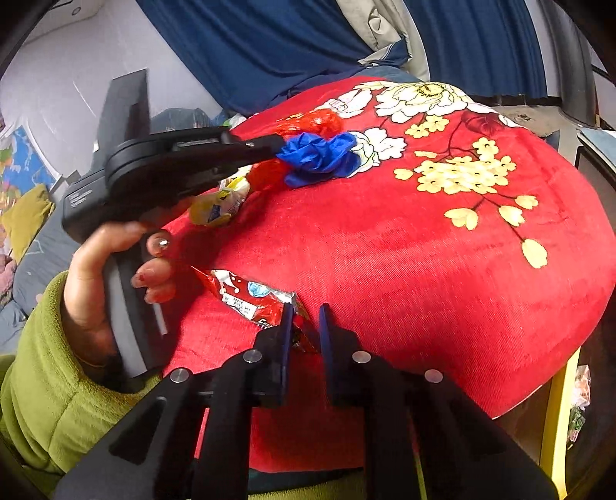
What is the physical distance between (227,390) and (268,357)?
0.076 ft

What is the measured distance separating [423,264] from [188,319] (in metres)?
0.166

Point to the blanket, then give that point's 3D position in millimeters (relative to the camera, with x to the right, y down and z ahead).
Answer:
(423, 269), at (59, 9, 108)

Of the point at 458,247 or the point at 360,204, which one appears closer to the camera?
the point at 458,247

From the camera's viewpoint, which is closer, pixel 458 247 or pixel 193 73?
pixel 458 247

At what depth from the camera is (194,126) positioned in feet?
4.834

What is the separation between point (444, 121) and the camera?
0.603 feet

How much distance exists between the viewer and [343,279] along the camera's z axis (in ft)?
0.414

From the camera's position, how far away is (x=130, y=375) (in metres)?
0.111

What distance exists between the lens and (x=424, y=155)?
0.176 meters

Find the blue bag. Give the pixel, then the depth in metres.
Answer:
(319, 156), 0.185 metres

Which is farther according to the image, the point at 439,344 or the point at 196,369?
the point at 196,369

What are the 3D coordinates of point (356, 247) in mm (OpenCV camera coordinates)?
(29, -3, 135)

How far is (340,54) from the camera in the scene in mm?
1154

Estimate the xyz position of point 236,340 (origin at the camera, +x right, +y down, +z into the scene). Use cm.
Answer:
(-4.3, 5.3, 13.3)

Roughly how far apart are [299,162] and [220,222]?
0.103 metres

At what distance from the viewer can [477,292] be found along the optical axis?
0.287ft

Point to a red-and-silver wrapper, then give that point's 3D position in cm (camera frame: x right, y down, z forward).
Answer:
(254,296), at (-3.1, 2.6, 13.7)

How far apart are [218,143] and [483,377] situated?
193 mm

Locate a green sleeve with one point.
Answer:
[46, 365]

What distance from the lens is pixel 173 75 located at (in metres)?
1.262
